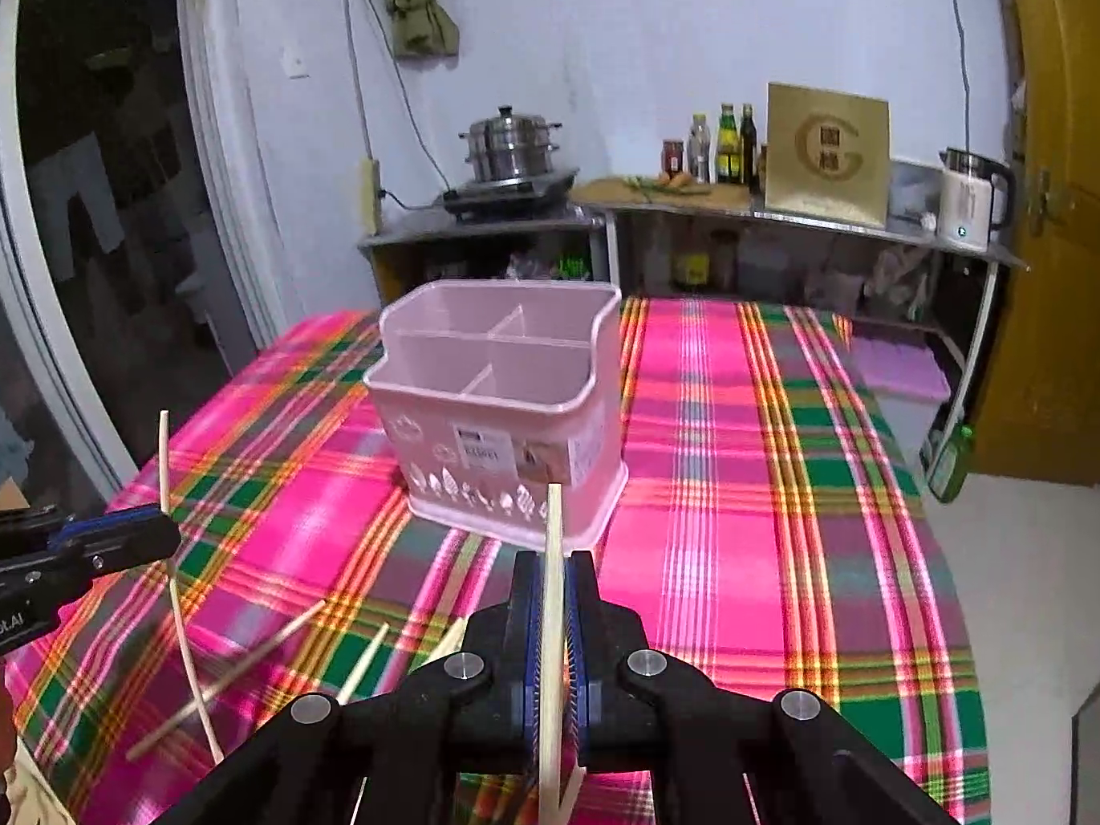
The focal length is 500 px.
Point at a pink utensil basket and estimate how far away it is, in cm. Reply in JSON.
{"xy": [513, 406], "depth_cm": 24.9}
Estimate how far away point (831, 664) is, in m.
0.215
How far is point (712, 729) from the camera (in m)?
0.061
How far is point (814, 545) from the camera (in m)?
0.279
